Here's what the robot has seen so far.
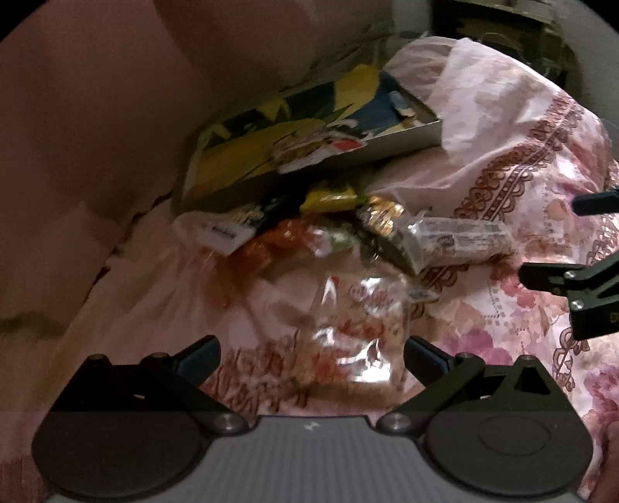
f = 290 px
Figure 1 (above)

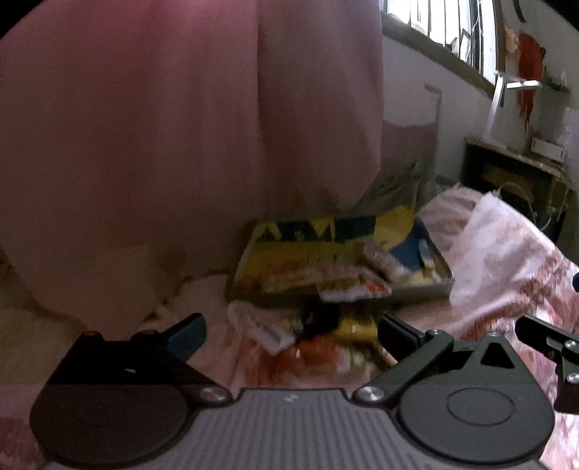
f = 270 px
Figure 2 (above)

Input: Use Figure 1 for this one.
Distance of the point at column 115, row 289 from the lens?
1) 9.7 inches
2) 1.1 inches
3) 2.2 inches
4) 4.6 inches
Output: 1) 9.7 inches
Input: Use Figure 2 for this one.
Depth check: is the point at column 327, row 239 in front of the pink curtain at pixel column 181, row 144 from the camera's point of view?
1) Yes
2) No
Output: 2) No
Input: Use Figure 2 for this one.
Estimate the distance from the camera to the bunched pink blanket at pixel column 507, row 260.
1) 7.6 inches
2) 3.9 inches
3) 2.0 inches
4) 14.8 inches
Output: 4) 14.8 inches
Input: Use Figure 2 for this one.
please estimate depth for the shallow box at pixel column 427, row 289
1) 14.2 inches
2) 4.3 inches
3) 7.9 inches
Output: 1) 14.2 inches
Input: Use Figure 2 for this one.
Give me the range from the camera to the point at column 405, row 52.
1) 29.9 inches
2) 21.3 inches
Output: 2) 21.3 inches
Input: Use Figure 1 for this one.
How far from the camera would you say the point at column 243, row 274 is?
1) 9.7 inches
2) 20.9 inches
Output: 1) 9.7 inches
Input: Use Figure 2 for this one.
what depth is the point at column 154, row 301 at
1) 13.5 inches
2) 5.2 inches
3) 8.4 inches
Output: 1) 13.5 inches
